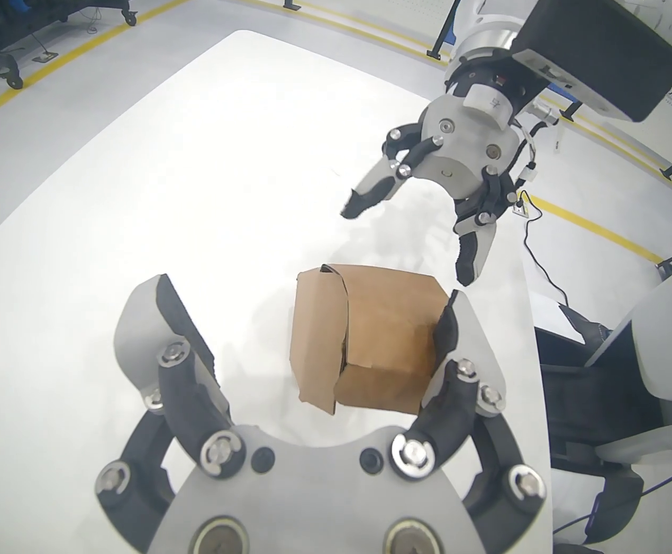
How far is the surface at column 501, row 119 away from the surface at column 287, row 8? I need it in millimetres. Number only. 3252
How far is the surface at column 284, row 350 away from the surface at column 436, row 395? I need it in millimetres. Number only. 166
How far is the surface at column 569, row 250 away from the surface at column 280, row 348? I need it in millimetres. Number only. 1831
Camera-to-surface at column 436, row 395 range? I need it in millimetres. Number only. 76
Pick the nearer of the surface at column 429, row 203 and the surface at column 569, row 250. surface at column 429, row 203
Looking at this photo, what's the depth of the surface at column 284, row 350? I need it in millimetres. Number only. 221
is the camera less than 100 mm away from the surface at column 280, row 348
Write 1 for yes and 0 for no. 0
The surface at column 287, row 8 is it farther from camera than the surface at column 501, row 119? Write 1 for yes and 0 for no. 1
